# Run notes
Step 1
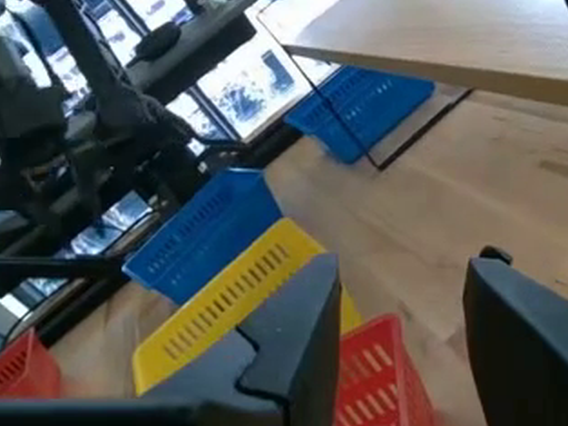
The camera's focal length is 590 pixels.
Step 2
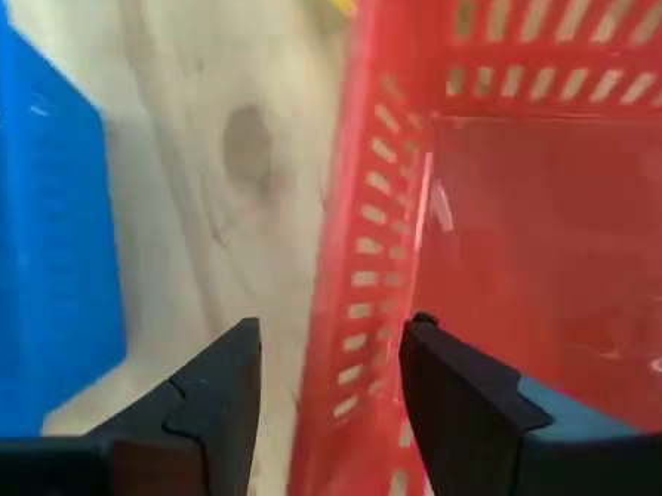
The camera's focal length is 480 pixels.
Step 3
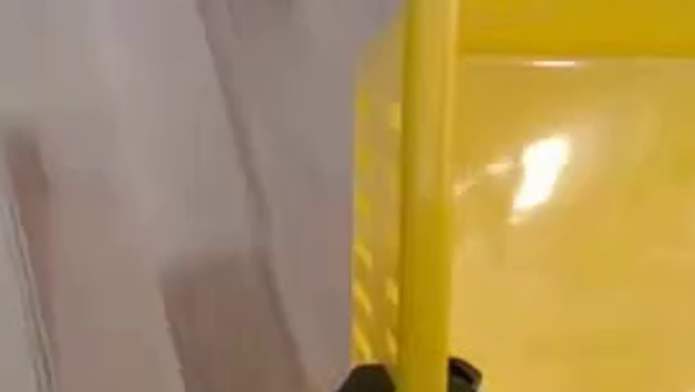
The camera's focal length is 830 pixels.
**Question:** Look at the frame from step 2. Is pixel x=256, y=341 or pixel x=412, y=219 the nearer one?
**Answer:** Pixel x=256, y=341 is closest.

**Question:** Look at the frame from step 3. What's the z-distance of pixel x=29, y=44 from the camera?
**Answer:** 28.8 cm, roughly.

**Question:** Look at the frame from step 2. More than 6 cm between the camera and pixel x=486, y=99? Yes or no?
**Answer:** Yes

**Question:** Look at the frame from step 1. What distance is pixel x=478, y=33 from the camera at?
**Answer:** Depth: 24.4 cm.

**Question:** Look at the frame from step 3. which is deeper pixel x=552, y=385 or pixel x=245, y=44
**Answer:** It's pixel x=245, y=44.

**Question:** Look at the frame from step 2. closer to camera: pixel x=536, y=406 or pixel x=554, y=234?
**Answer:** That would be pixel x=536, y=406.

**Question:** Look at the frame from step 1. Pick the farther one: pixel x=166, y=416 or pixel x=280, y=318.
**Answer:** Looks like pixel x=280, y=318.

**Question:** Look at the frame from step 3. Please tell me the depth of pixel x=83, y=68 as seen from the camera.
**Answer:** Its depth is about 28.5 cm.

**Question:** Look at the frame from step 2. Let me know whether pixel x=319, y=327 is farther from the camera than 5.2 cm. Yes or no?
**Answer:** Yes

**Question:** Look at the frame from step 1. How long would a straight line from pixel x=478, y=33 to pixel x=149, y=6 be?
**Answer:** About 279.9 cm, straight-line.

